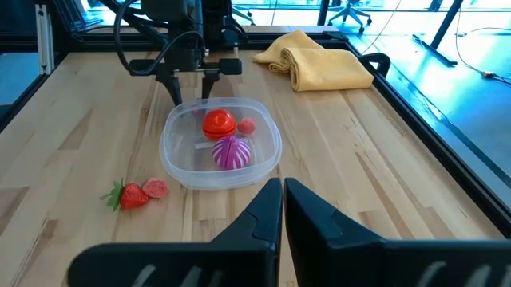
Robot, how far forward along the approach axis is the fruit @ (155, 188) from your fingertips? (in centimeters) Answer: roughly 21.2cm
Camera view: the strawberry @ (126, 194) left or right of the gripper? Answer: left
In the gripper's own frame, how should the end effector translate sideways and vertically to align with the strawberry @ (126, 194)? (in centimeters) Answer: left 18.3cm, then down 12.1cm
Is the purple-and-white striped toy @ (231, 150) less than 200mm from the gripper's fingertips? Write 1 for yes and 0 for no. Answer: 0
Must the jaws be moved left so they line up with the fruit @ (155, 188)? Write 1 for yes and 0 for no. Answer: 1
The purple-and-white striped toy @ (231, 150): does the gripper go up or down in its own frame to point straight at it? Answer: down
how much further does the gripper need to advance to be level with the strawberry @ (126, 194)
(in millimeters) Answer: roughly 191mm
